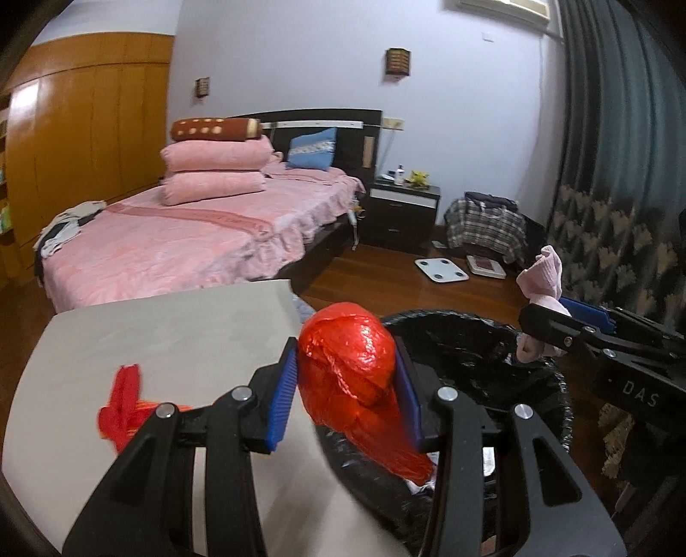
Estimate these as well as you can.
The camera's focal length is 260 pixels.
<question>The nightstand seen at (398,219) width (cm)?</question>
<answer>Roughly 52.4 cm.</answer>
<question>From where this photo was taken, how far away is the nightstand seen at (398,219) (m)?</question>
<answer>Roughly 1.781 m.</answer>
